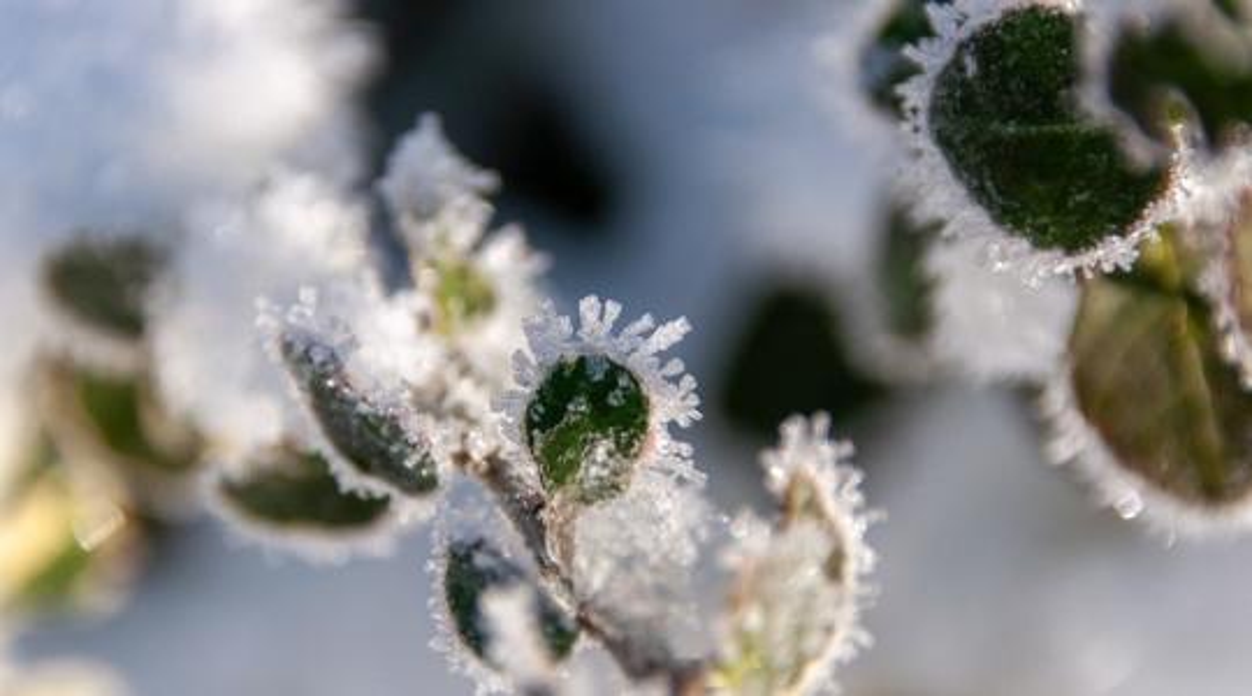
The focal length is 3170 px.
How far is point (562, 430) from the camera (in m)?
0.20
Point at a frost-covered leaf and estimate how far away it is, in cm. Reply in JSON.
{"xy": [300, 495], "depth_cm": 24.5}
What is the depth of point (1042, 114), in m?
0.21
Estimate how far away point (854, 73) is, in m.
0.24
